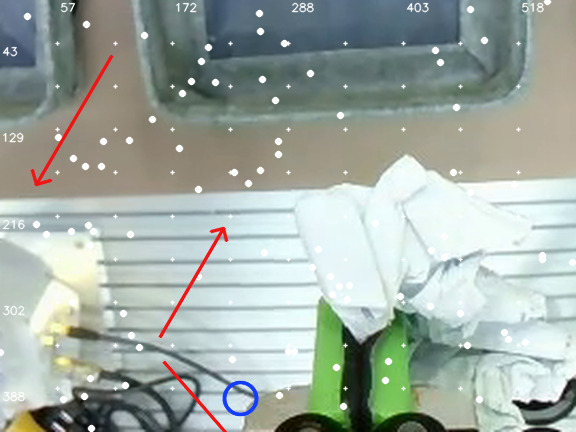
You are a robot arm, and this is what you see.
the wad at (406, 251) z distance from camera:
5 in
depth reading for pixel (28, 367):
32 in
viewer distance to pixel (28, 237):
34 in
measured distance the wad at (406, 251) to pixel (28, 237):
32 in
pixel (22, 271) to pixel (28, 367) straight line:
4 in
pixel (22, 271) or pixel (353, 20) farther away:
Pixel (22, 271)
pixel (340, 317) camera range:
5 in
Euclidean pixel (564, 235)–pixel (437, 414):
30 in
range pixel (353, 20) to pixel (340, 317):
20 in
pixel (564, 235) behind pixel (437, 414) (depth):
28 in
